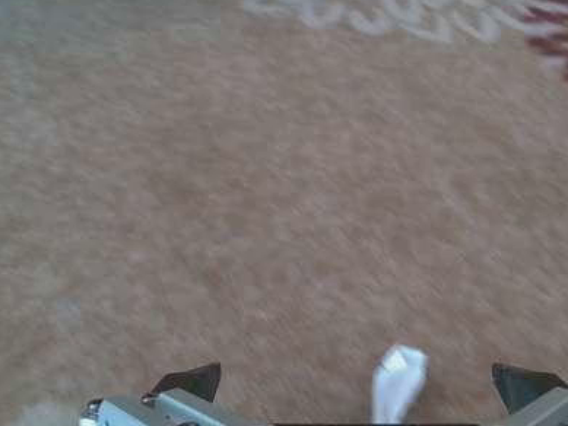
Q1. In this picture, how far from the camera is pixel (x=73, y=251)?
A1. It's about 317 mm away.

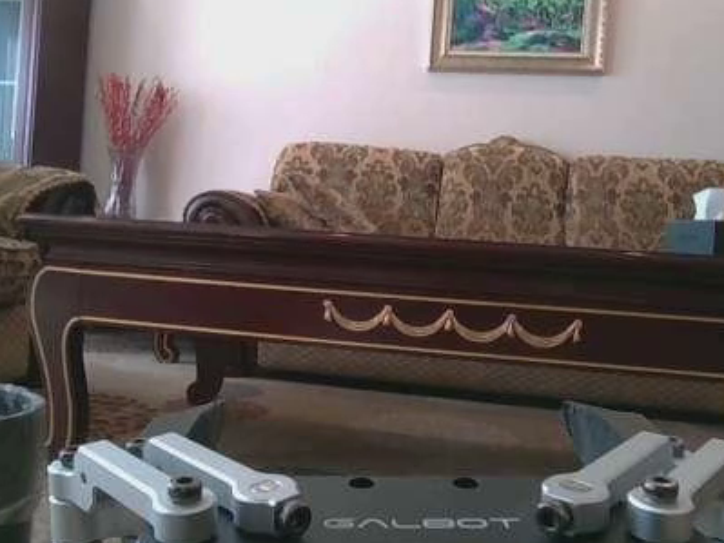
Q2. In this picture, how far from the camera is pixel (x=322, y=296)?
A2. It's about 1262 mm away.

